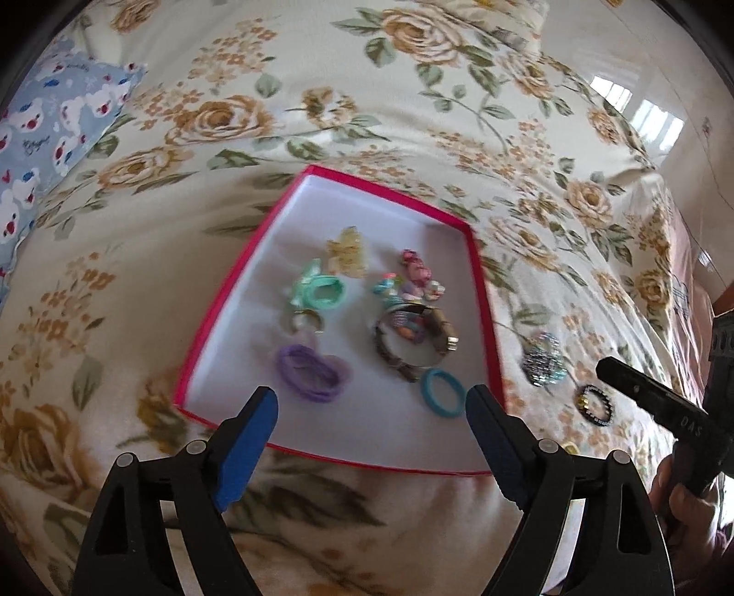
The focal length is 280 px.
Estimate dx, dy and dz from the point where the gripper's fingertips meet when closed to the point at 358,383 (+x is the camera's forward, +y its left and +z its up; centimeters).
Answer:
(6.2, 0.9, -1.3)

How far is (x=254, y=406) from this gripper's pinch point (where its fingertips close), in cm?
5.7

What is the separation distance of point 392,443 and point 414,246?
207mm

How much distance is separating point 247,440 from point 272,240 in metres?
0.199

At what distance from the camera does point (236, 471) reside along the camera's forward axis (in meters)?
0.067

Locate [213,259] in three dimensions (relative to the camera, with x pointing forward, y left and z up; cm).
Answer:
(21.4, 13.7, 4.7)

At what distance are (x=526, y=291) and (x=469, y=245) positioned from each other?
98 millimetres

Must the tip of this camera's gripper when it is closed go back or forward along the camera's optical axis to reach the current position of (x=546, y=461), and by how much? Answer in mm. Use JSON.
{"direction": "back", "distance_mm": 70}

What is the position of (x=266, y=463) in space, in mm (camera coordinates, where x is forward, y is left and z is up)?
(146, 64, -91)

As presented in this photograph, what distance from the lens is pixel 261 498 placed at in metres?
0.141

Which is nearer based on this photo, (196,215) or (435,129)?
(196,215)

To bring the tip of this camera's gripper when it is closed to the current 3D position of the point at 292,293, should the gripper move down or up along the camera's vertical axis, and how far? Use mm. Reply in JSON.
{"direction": "up", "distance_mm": 49}

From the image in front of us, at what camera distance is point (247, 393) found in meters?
0.162

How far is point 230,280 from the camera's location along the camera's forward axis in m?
0.174

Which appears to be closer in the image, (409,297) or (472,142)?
(409,297)

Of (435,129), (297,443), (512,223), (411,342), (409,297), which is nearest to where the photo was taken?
(297,443)

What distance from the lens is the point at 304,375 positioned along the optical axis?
0.173 meters

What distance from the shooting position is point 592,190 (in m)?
0.526

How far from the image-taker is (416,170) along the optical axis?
0.418 metres

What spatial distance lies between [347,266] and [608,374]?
0.227 metres

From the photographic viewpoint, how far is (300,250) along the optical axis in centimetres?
24.4

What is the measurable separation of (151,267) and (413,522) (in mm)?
294

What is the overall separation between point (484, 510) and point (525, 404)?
10.4 centimetres

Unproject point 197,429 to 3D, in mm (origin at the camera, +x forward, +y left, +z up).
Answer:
(138, 107, -71)

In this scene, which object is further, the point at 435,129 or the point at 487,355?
the point at 435,129

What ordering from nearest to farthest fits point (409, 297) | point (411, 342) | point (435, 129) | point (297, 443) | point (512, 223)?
point (297, 443)
point (411, 342)
point (409, 297)
point (512, 223)
point (435, 129)

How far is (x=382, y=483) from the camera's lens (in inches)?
6.22
